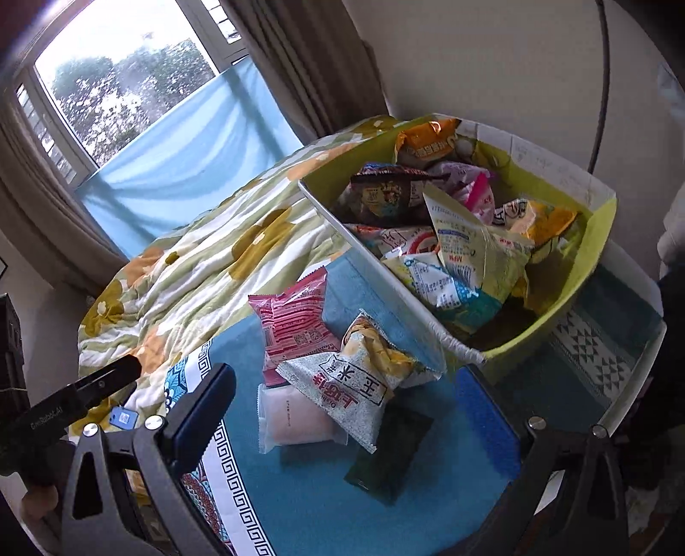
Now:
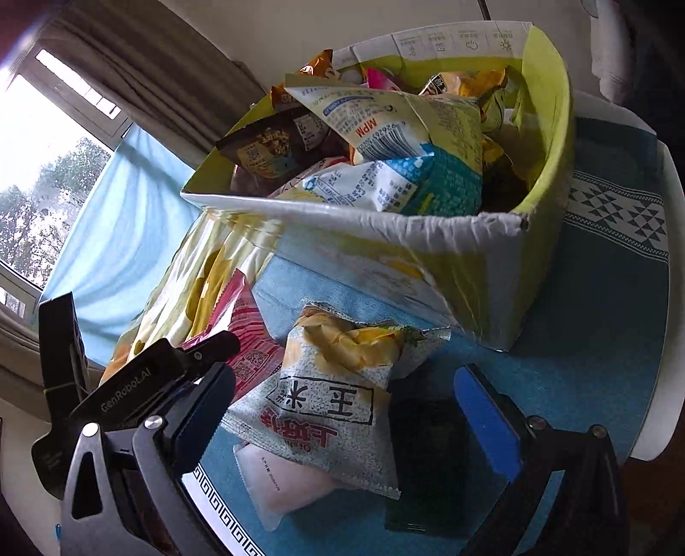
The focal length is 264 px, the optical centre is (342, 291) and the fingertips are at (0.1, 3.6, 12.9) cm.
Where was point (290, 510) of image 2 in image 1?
[286, 443]
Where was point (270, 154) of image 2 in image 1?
[384, 200]
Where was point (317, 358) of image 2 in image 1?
[366, 358]
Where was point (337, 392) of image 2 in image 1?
[369, 381]
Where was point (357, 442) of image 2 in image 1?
[367, 412]
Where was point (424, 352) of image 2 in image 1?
[422, 380]
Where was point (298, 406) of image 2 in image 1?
[344, 380]
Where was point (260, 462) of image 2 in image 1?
[283, 403]
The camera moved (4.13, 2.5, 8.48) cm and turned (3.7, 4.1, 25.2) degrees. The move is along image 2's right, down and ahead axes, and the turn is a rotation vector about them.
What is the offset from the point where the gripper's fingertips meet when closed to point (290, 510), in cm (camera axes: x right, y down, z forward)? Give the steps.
Match in image 1: (286, 443)
Lens distortion: too large to triangulate
Estimated depth ≈ 15.8 cm
Right of the camera ≈ -4.3 cm
Down from the camera ≈ 18.0 cm
Offset = (right, down, depth) − fingertips = (-4.3, 18.0, 15.8) − (0.1, 3.6, 12.9) = (-4.4, 14.4, 2.9) cm
Would closing now pinch that exact spot? no
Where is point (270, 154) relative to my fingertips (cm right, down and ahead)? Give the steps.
Match in image 1: (384, 200)
Lens distortion: too large to triangulate
Estimated depth ≈ 18.3 cm
Right of the camera ≈ -5.7 cm
Down from the camera ≈ -10.9 cm
Offset = (right, down, depth) − fingertips = (-5.7, -10.9, 18.3) − (0.1, 3.6, 12.9) = (-5.8, -14.5, 5.4) cm
Would closing now pinch that exact spot? no
